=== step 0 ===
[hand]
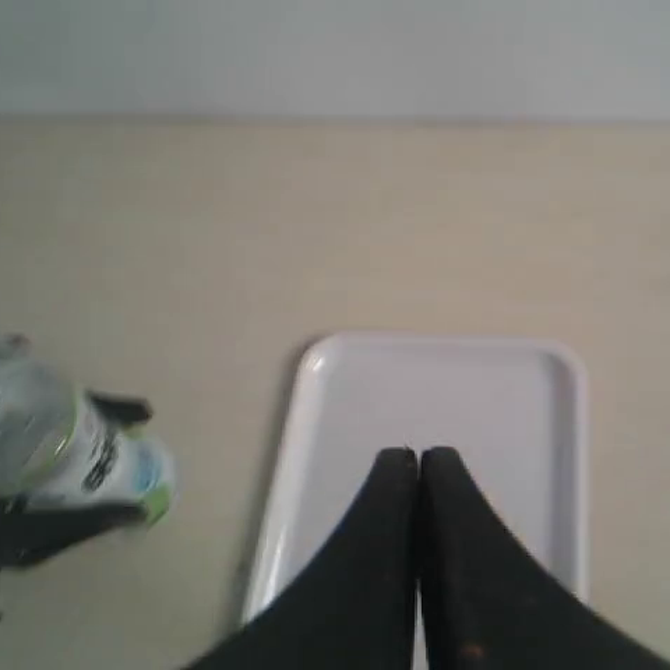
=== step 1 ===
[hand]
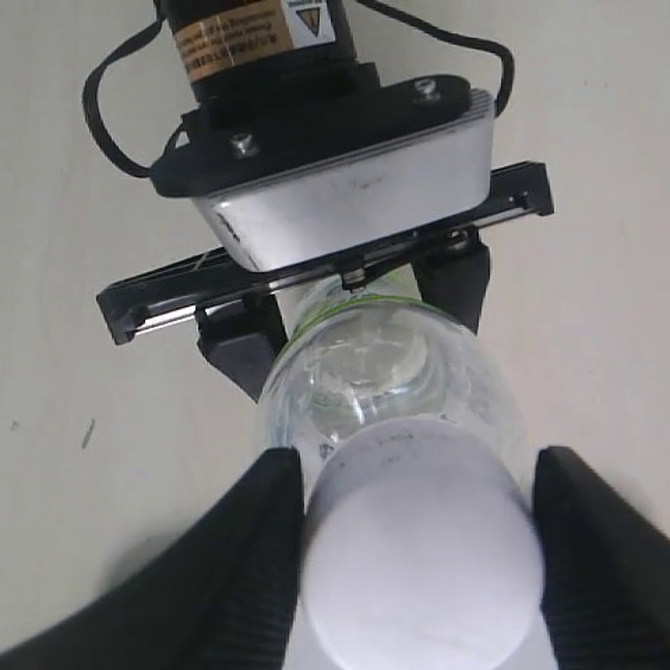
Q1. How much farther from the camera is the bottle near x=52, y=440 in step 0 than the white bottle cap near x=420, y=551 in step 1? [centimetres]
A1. 24.5 centimeters

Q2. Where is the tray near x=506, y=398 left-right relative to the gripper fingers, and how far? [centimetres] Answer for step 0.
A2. right by 6.2 centimeters

